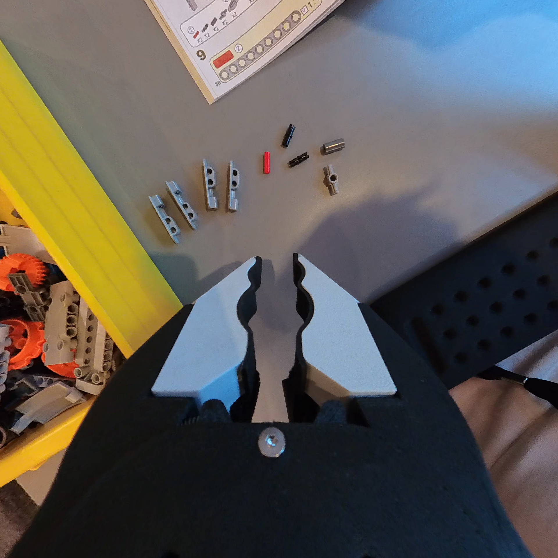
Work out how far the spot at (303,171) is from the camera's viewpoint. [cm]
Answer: 19.3 centimetres
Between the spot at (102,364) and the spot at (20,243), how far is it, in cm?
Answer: 10.6 centimetres
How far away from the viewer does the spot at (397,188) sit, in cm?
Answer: 19.7 centimetres
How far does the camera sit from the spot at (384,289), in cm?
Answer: 20.7 centimetres
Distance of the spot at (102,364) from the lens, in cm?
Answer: 15.9 centimetres
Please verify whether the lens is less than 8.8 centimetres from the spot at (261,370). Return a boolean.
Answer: false
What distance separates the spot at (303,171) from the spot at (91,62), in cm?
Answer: 17.9 centimetres
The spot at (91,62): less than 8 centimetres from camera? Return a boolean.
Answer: false
